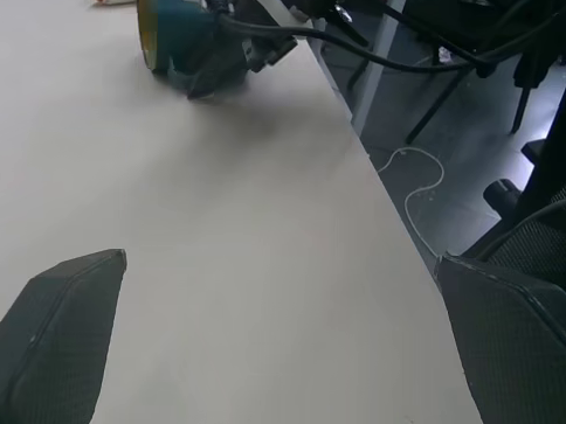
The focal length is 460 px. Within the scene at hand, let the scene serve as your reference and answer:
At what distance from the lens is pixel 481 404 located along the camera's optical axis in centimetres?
8.4

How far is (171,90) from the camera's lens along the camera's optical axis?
16.66 inches

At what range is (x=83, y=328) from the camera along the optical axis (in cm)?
7.3

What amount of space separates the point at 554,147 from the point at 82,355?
22.74 inches

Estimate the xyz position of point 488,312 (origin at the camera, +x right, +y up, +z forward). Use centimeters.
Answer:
(3.6, -1.8, 8.3)

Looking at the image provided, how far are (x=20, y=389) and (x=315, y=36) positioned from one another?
340 millimetres

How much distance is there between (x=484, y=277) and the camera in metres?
0.086

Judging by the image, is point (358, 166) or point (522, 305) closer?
point (522, 305)

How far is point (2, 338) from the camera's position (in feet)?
0.199

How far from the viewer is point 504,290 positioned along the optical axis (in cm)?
7.9

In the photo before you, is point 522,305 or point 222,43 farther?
point 222,43

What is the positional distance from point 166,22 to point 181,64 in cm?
3.7

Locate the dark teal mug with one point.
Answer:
(175, 35)

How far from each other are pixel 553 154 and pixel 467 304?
0.525 metres

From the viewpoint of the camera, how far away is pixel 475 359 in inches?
3.44

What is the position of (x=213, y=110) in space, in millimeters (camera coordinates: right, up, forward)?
(-61, 89, 405)

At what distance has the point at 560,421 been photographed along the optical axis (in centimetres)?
6.6
